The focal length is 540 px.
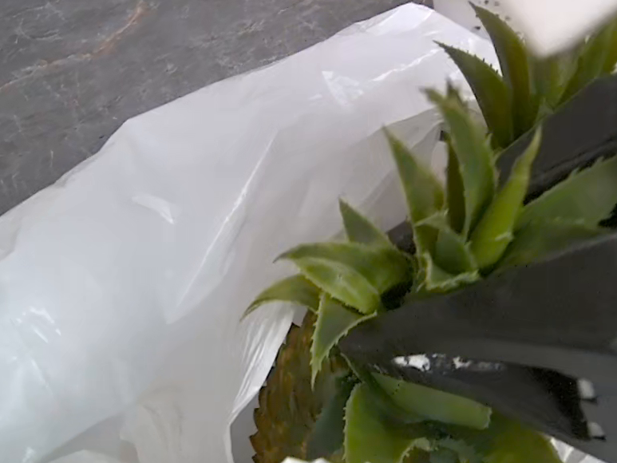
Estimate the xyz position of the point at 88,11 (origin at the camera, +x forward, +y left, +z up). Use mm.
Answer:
(531, 194, 182)

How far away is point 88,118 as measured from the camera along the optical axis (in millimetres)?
462

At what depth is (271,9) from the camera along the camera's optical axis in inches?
20.68

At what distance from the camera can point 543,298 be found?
0.096 metres

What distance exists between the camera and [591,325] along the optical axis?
86 mm

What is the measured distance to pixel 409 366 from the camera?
0.446ft

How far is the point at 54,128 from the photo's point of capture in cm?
45.8

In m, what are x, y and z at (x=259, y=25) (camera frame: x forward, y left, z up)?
(0.513, 0.040, 0.171)

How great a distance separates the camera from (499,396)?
4.93 inches

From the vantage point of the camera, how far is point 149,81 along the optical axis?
0.483 meters

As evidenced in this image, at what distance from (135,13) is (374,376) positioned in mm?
466

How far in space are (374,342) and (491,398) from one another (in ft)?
0.106

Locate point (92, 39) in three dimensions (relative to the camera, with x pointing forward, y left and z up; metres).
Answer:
(0.512, 0.185, 0.153)

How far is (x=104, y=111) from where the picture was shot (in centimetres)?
46.6
